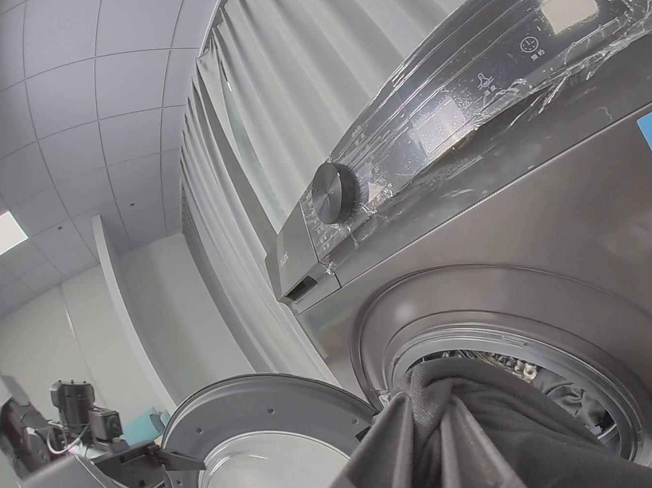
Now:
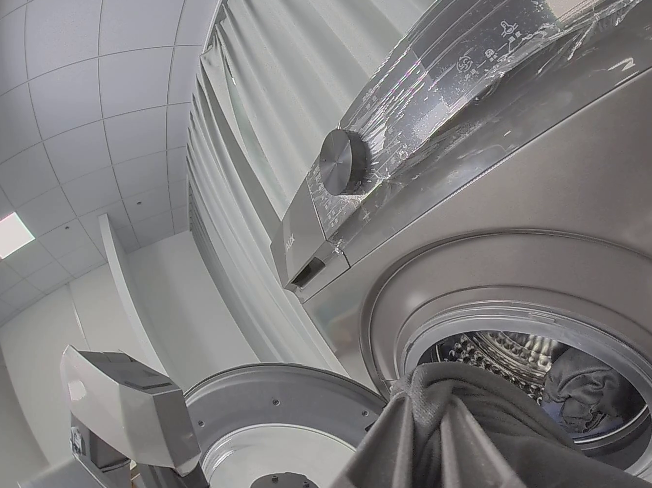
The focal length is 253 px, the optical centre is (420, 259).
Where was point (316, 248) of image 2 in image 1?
[309, 267]
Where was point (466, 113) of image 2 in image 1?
[444, 160]
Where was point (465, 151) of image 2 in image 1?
[443, 192]
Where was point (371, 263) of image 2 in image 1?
[360, 285]
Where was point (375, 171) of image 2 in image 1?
[363, 204]
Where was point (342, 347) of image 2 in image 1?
[335, 357]
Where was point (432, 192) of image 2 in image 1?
[415, 227]
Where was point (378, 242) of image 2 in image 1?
[367, 267]
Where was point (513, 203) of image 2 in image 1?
[487, 241]
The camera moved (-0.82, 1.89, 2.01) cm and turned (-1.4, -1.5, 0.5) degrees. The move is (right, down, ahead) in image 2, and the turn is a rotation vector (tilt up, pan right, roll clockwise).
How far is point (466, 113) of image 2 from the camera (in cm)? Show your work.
Same point in image 1: (444, 160)
Lens distortion: too large to triangulate
Depth ≈ 14.3 cm
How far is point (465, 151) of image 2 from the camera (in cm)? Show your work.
Same point in image 1: (443, 192)
Lens distortion: too large to triangulate
Depth ≈ 15.9 cm
